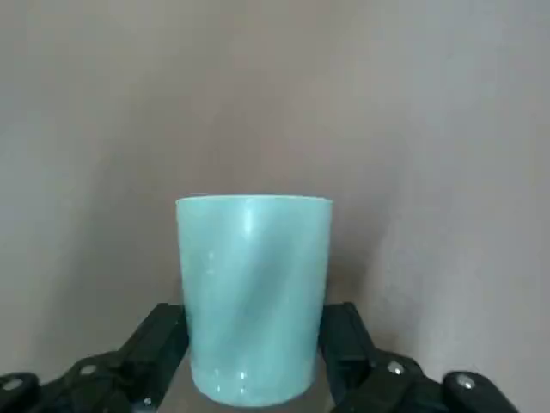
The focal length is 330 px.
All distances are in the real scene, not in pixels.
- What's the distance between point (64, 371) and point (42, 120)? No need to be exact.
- 17 centimeters
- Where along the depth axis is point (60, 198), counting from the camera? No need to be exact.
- 22 centimeters
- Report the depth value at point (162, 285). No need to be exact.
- 19 centimeters
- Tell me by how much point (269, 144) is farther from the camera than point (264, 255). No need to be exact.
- 8 centimeters
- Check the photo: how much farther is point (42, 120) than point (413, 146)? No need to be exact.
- 5 centimeters
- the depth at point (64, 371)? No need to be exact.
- 19 centimeters
